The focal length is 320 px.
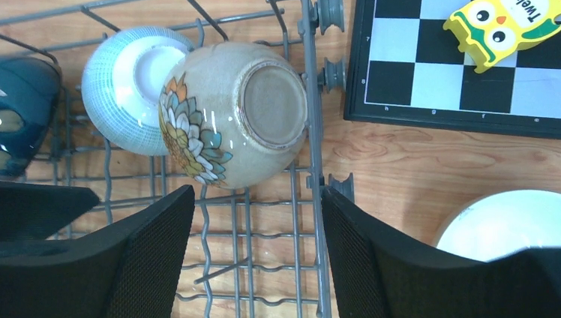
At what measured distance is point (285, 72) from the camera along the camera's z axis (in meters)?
0.217

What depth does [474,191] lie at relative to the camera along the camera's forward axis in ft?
0.879

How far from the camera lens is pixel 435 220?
0.274 m

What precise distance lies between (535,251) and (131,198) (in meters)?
0.345

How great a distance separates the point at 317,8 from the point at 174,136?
0.125 meters

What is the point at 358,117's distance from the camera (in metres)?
0.265

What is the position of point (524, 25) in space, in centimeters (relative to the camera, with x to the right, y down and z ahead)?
(17.1, -9.3, 22.7)

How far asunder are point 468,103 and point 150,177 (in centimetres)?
29.2

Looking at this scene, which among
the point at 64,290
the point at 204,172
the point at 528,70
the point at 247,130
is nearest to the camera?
the point at 64,290

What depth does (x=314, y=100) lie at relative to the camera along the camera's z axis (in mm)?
206

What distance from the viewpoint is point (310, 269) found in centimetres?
28.7

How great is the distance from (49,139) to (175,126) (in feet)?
0.751

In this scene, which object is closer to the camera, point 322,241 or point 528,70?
point 322,241

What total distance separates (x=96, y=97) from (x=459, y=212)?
0.271 metres

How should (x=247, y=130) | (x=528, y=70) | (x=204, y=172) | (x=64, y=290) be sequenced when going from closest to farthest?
(x=64, y=290), (x=247, y=130), (x=204, y=172), (x=528, y=70)

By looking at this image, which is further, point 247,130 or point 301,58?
point 301,58

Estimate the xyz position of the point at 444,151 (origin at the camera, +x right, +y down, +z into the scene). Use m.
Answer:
(0.137, -0.007, 0.273)

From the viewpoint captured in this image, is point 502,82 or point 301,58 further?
point 301,58

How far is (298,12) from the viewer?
0.296 m

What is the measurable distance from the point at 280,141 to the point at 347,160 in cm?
9.5

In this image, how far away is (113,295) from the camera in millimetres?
74

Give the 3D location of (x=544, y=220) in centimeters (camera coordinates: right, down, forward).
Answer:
(17.8, 4.2, 22.2)

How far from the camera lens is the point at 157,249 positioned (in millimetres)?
102
